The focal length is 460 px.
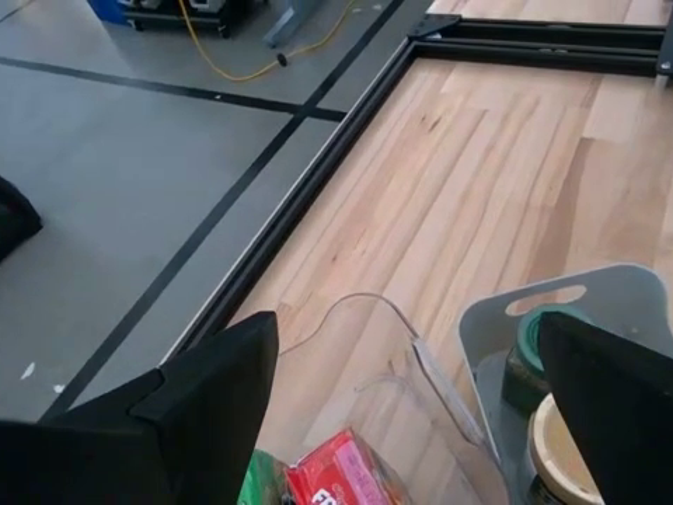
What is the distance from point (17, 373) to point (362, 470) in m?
1.830

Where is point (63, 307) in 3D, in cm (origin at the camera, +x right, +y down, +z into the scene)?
(-102.4, 20.9, 177.6)

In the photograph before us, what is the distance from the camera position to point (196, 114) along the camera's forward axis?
2.371 m

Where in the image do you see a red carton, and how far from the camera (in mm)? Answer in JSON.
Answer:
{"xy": [340, 470], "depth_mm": 223}

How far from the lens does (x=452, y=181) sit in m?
0.485

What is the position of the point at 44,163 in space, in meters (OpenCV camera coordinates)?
(-1.506, -0.460, 2.447)

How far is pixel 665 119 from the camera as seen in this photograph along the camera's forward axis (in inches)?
17.89

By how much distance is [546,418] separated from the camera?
8.67 inches

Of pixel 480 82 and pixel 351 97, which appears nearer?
pixel 480 82

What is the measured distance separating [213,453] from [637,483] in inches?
2.76

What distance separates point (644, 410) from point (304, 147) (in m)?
1.974

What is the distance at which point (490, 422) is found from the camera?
326 millimetres

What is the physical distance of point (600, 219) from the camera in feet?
1.334

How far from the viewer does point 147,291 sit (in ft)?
5.605

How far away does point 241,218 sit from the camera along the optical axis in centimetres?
181.2

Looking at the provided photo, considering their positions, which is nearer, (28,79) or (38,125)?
(38,125)

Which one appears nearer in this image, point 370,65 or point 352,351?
point 352,351

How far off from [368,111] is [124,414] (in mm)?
564
